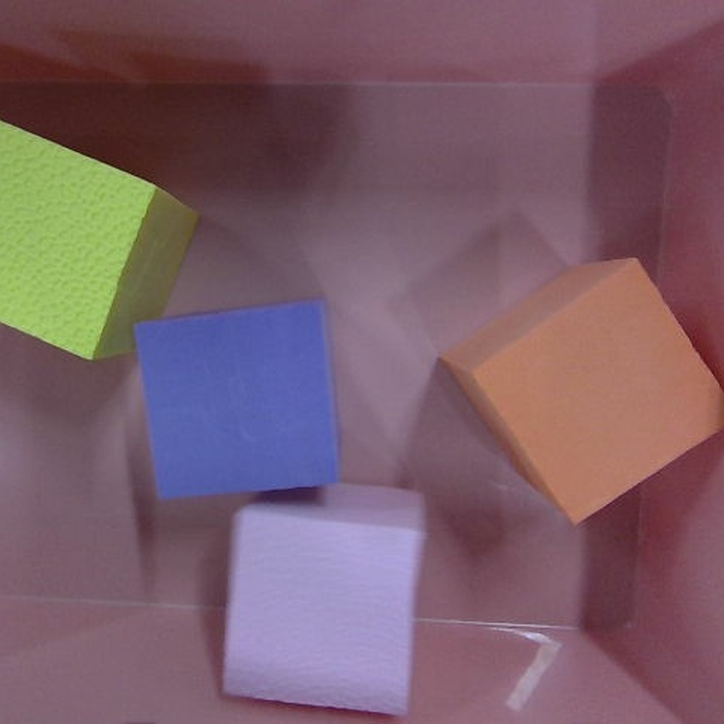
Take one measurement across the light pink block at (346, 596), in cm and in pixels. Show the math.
Physical span ≈ 6.1 cm
Edges: (231, 585), (413, 603)
Span in pixels = √((413 − 231)² + (603 − 585)²) = 183 px
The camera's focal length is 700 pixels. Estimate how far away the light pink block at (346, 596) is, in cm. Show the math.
Distance = focal length × physical span ÷ span in pixels = 700 × 6.1 ÷ 183 = 23.3 cm
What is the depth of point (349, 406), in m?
0.290
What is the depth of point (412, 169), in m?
0.278
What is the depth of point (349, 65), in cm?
26.3
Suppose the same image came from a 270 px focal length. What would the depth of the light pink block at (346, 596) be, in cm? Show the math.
Distance = focal length × physical span ÷ span in pixels = 270 × 6.1 ÷ 183 = 9.0 cm
